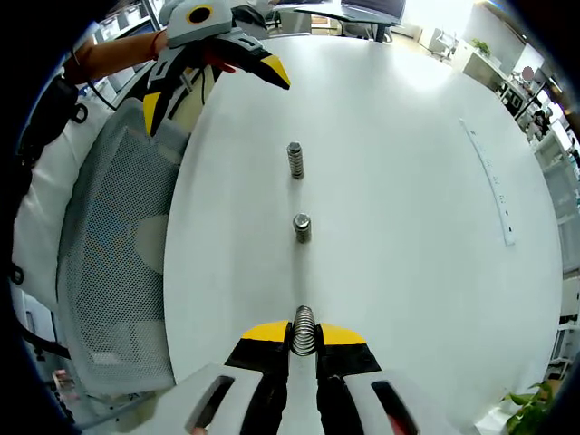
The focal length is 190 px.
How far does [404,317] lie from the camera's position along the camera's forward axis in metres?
0.186

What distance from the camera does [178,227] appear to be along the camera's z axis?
0.753ft

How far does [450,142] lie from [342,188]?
0.850 feet

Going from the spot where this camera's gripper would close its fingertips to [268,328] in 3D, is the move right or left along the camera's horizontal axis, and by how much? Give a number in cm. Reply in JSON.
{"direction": "left", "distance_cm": 2.0}

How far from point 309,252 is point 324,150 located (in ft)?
0.460

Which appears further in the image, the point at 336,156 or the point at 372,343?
the point at 336,156

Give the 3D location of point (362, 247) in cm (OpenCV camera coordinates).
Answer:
(7.4, 1.9, 21.1)

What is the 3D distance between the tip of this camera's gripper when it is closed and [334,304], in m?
0.081

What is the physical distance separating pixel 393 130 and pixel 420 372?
0.362 meters

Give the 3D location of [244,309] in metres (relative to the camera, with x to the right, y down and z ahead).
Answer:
(-0.061, 0.088, 0.200)

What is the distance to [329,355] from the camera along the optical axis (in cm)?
7.3

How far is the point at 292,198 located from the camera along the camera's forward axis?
230 millimetres

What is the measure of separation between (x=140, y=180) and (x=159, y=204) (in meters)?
0.053

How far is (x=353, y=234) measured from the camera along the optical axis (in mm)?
215

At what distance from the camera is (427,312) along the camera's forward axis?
185mm

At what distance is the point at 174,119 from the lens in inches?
49.57

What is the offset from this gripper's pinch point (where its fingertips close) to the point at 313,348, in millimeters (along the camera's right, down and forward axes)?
(4, 4, -31)

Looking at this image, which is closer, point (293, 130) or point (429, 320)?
point (429, 320)

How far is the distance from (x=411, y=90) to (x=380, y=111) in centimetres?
15.8

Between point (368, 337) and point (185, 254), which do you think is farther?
point (185, 254)

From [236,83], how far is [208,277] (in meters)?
0.390

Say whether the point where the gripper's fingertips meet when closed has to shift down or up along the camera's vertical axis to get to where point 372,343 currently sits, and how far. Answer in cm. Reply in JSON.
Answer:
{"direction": "down", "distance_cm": 6.7}

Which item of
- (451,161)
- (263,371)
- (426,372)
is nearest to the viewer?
(263,371)

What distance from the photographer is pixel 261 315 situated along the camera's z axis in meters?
0.197

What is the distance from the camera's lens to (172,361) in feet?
0.595

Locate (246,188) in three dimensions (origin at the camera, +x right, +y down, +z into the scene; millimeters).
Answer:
(-67, -55, 237)

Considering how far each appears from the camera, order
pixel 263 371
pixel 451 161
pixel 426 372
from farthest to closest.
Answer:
pixel 451 161, pixel 426 372, pixel 263 371
